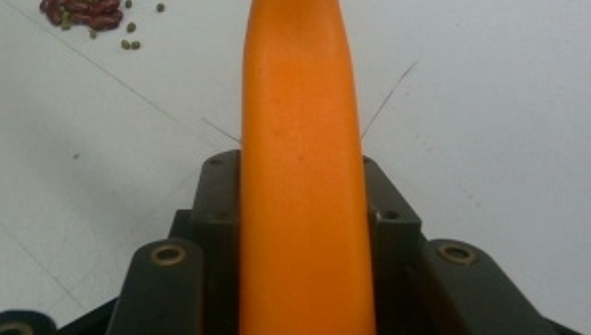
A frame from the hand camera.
is the spot at pixel (x=178, y=72) behind the spot at pixel (x=324, y=14) depth-wise
Answer yes or no.
yes
At what distance from the camera does the spot at pixel (x=364, y=246) appear, in centimeters?
approximately 7.8 cm
please estimate depth for the spot at pixel (x=550, y=180)
(in centimeters)
approximately 22.8 cm
